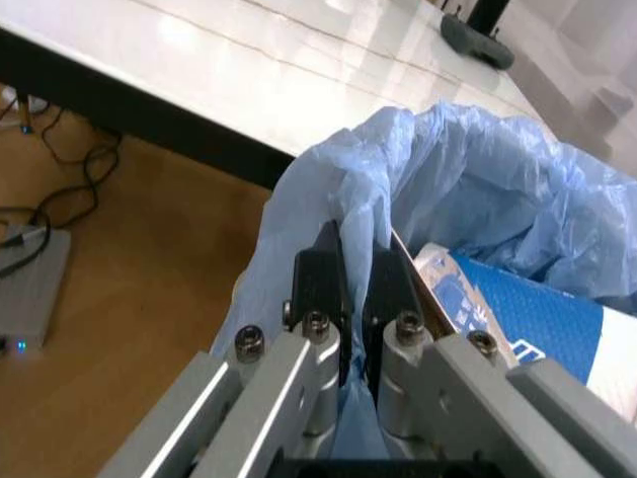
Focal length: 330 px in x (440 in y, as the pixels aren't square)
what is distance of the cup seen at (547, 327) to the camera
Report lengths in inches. ~6.7 in
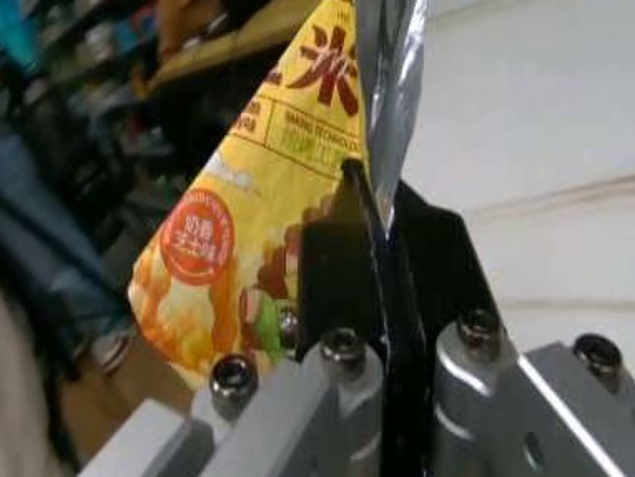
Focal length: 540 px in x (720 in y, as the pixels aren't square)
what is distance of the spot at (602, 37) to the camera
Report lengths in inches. ~18.5 in
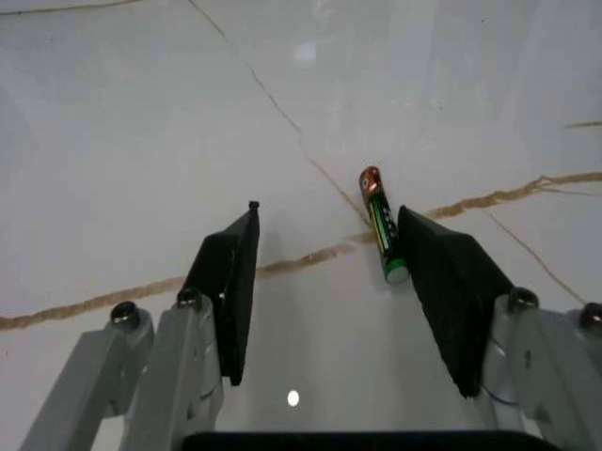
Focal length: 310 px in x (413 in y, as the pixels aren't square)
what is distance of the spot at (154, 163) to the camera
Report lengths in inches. ~7.1 in
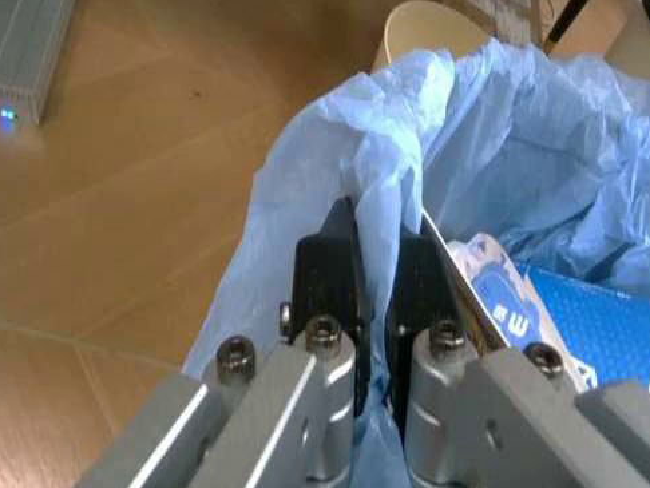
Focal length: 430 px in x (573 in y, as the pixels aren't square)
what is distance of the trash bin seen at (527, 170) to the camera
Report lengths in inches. ~7.2 in
